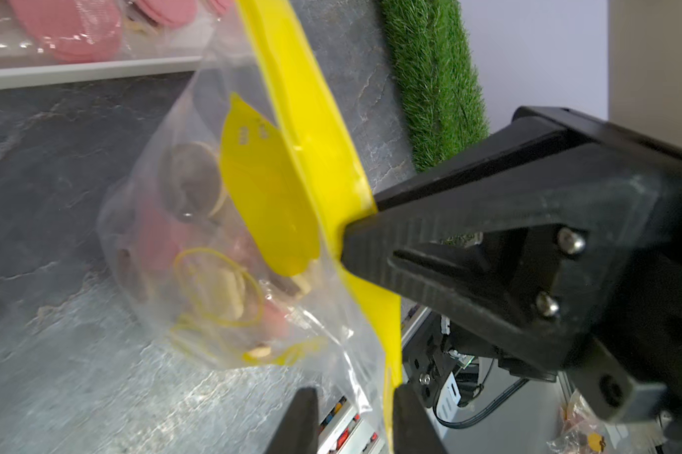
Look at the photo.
Query: which direction should the robot hand go, and how much, to face the pink cookie at <64, 8> straight on
[a] 14 centimetres to the left; 10 centimetres down
[b] 14 centimetres to the right; 10 centimetres up
[c] 14 centimetres to the left; 10 centimetres up
[d] 14 centimetres to the right; 10 centimetres down
Result: c
Query: Along the approach direction, how far must the gripper still advance to reach the pink cookie at <64, 8>?
[a] 26 centimetres
[b] 13 centimetres
Result: b
